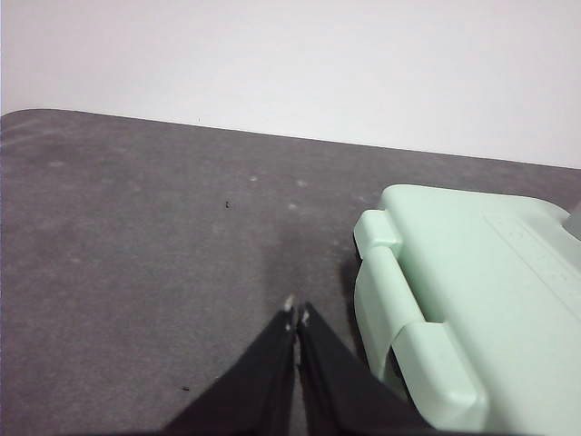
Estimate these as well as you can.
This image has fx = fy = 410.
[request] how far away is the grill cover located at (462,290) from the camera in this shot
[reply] 9.1 in
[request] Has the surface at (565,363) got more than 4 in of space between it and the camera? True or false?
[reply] true
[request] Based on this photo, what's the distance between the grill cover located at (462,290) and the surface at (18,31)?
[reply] 27.4 in
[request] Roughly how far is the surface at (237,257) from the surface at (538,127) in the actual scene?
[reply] 25.1 in
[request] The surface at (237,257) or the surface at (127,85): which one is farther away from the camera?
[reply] the surface at (127,85)
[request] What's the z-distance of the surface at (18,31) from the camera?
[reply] 23.7 in
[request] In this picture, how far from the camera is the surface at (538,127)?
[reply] 29.1 in
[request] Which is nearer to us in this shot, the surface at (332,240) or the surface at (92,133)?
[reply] the surface at (332,240)
